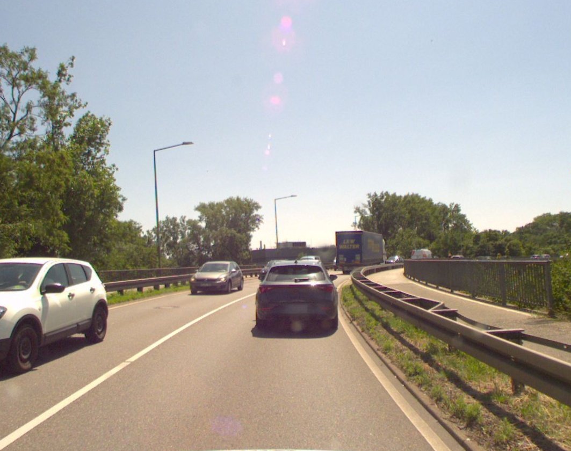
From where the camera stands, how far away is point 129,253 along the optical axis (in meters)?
32.0

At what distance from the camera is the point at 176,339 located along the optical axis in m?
9.49

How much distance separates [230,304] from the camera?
1725 centimetres

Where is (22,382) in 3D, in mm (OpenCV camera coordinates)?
(-3302, 1936, 6185)

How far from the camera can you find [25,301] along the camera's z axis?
7.06 m

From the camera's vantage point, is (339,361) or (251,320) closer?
(339,361)

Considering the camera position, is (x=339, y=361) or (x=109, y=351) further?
(x=109, y=351)

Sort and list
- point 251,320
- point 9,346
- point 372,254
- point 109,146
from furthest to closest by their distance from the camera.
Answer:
point 372,254
point 109,146
point 251,320
point 9,346

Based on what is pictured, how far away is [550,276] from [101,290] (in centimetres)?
870

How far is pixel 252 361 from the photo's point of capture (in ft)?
24.5

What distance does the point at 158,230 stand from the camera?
32266 millimetres

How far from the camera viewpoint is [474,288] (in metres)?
14.7

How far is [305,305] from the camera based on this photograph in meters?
9.93

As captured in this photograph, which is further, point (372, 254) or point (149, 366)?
point (372, 254)

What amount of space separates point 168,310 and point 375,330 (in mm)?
7652

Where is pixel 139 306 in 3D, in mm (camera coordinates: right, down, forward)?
(-4861, 2647, 16622)

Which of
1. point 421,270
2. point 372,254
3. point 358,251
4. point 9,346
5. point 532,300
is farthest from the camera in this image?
point 372,254

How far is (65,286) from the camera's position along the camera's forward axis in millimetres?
7955

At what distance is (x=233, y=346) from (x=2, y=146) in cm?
1513

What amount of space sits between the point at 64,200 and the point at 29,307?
16.3 metres

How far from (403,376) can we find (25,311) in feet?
16.7

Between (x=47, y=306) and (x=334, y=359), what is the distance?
429 centimetres

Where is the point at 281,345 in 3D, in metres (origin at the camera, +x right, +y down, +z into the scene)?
(-0.12, 2.02, 8.75)
